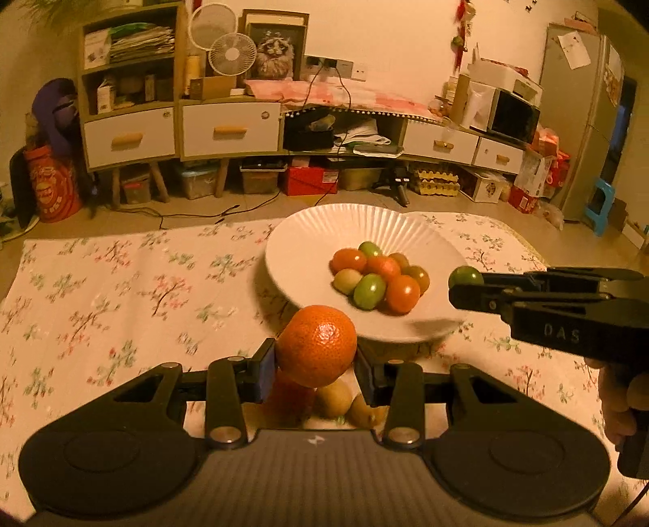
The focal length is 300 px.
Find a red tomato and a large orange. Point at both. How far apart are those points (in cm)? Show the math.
Red tomato: at (402, 295), depth ≈ 25.5 cm
Large orange: at (316, 346), depth ≈ 13.1 cm
Difference across the image ≈ 7.6 cm
Depth difference = 25.5 - 13.1 = 12.4 cm
Distance = √(difference across the image² + depth difference²) = √(7.6² + 12.4²) = 14.5 cm
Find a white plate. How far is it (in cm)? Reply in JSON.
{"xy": [303, 244], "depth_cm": 31.6}
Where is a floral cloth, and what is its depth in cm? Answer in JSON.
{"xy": [93, 311], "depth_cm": 23.5}
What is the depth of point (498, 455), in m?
0.046
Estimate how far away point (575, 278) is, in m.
0.146
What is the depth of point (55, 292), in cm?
24.3
